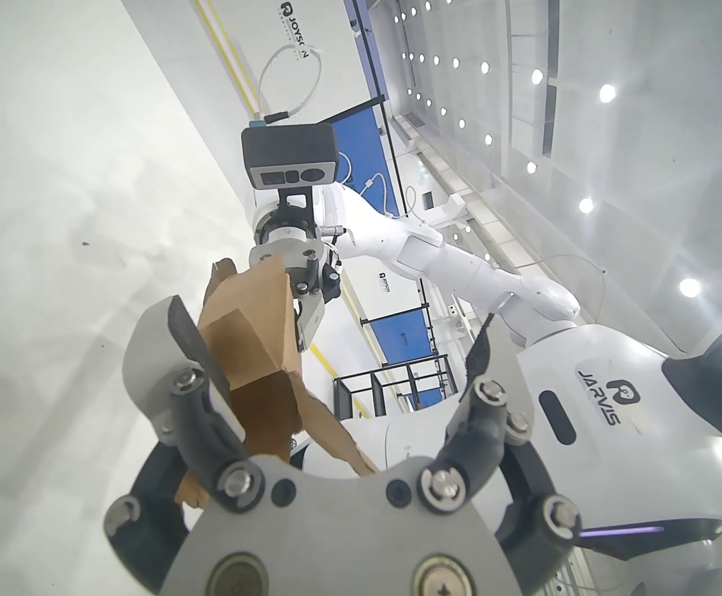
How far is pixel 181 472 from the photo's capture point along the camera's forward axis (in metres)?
0.072

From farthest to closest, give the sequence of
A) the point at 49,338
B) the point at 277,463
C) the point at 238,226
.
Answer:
the point at 238,226
the point at 49,338
the point at 277,463

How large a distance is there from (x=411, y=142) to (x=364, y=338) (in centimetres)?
485.8

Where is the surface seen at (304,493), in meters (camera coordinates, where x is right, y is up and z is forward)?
(-0.009, -0.042, 0.058)

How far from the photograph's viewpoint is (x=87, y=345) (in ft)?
0.788

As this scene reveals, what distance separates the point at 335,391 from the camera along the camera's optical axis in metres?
2.532

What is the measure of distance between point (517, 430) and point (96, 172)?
1.421 ft

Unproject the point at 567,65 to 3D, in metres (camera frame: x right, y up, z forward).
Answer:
(2.910, 3.103, 3.177)

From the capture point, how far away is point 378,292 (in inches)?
155.31

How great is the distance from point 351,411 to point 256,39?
10.863ft

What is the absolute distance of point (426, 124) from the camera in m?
6.316

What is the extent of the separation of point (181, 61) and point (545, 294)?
243.3cm

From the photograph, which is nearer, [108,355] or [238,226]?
[108,355]

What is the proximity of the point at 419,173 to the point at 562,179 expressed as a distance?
2893mm

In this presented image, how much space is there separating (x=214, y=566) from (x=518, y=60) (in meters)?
6.023

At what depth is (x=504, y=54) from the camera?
3976mm

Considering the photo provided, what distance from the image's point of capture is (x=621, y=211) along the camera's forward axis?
10.605 feet

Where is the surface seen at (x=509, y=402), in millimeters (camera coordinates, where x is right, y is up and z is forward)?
(51, -31, 82)

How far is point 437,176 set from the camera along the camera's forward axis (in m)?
6.216

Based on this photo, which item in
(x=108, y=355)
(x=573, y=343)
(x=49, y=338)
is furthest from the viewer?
(x=573, y=343)

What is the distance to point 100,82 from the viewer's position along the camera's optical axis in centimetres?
30.7

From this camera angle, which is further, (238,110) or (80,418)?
(238,110)

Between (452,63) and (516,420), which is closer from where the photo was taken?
(516,420)
